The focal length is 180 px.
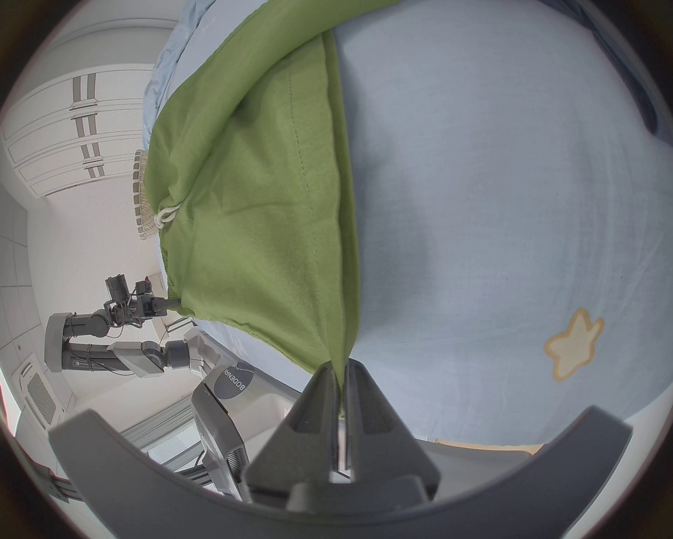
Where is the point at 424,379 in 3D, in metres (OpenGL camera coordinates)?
(0.051, -0.064, -0.090)

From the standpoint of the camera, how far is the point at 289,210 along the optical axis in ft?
0.33

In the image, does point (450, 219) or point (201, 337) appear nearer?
point (450, 219)

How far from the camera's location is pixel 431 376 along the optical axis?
8.7 centimetres

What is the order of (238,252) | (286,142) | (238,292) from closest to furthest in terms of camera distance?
(286,142)
(238,252)
(238,292)

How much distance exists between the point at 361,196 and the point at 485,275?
0.07 meters

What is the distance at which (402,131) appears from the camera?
6.3cm

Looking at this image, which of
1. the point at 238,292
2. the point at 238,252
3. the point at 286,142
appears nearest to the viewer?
the point at 286,142

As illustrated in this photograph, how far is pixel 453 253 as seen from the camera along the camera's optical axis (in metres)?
0.07

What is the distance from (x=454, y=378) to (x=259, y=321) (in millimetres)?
145

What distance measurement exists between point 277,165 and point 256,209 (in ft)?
0.11

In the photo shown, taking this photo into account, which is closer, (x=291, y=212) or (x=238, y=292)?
(x=291, y=212)

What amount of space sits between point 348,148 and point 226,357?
0.38m

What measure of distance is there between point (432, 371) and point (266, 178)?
151 mm

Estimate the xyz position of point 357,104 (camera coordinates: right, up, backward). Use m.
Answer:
(0.010, 0.080, -0.069)

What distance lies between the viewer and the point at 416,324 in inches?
3.32

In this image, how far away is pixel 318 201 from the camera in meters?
0.09

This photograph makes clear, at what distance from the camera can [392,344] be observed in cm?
9.5

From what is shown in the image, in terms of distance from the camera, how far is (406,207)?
7.2cm

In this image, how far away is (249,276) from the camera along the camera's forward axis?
0.464ft

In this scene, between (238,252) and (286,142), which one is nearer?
(286,142)

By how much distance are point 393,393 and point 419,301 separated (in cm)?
7.2

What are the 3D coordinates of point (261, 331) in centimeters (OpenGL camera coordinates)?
(-6.7, -5.5, -15.2)
